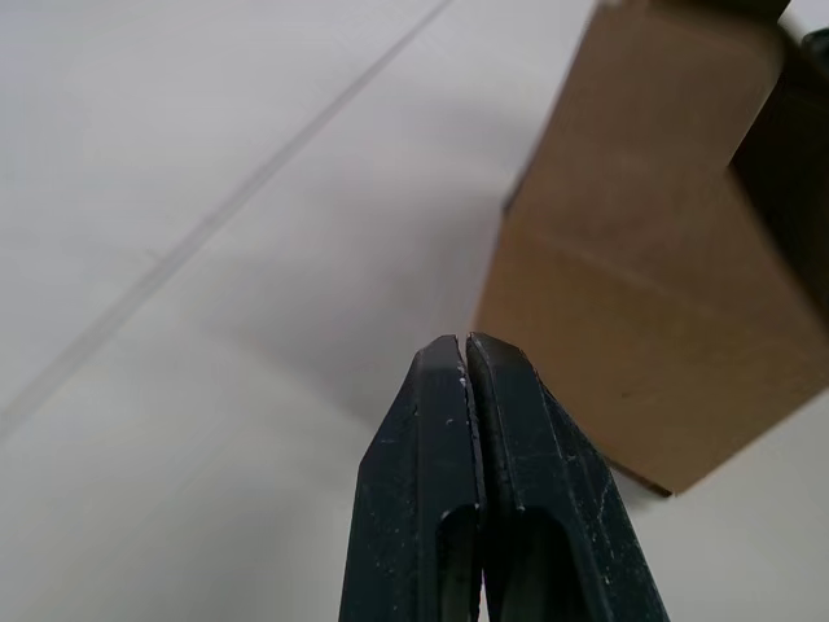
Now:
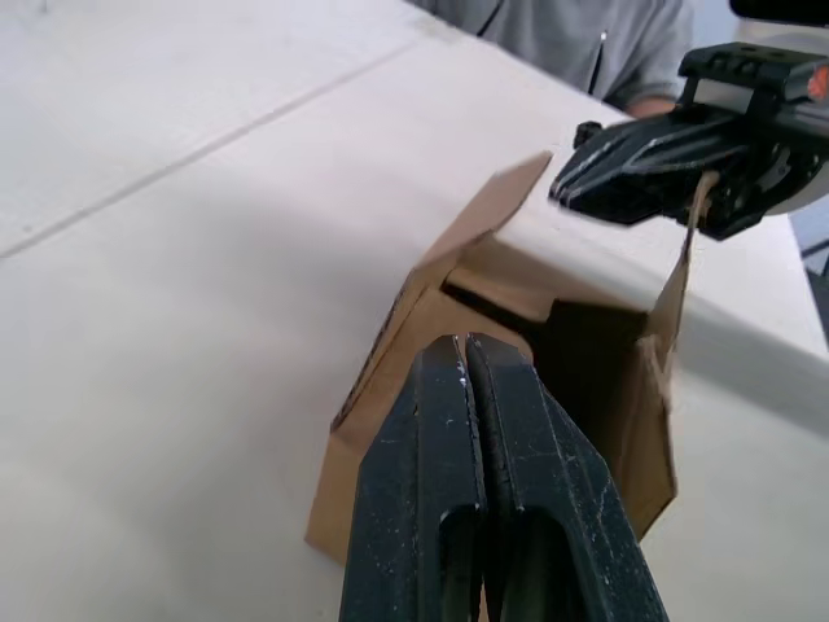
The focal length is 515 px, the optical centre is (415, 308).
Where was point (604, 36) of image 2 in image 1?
out of view
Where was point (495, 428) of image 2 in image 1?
on the gripper
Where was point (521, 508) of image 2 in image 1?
on the gripper
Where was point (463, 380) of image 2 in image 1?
on the gripper
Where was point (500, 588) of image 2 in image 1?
on the gripper
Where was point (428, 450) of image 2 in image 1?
on the gripper
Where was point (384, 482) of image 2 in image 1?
on the gripper
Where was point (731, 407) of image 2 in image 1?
out of view
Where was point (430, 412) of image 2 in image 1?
on the gripper
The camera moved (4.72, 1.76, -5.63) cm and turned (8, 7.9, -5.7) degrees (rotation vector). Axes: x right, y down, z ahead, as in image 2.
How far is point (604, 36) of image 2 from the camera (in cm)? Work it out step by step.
Match in image 1: out of view, so can't triangulate
Estimated depth: about 84.0 cm
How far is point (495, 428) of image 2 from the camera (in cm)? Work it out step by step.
Match in image 1: it moves with the camera, so can't triangulate
Estimated depth: about 6.5 cm
